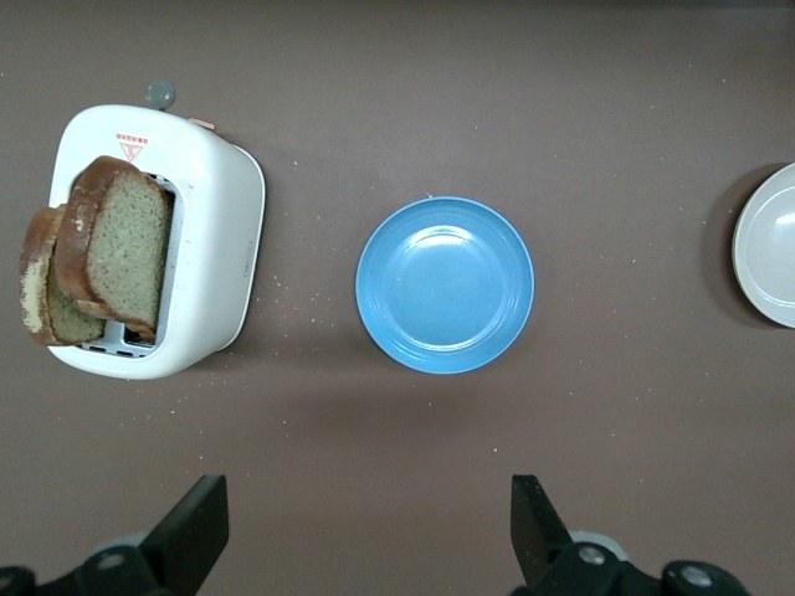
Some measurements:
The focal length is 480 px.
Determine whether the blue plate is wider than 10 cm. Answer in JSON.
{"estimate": true}
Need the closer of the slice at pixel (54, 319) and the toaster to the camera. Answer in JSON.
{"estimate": "slice"}
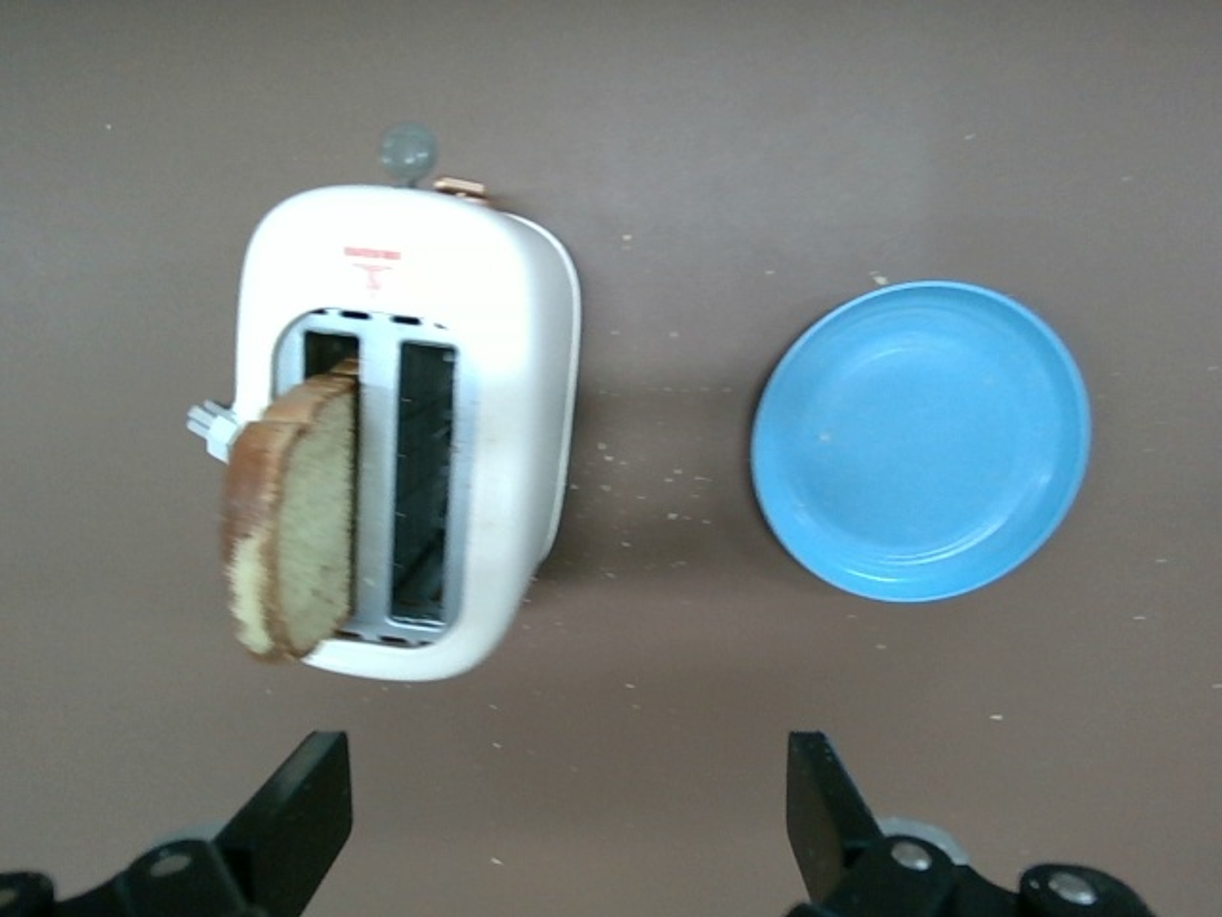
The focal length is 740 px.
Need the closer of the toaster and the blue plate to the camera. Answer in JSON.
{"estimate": "toaster"}
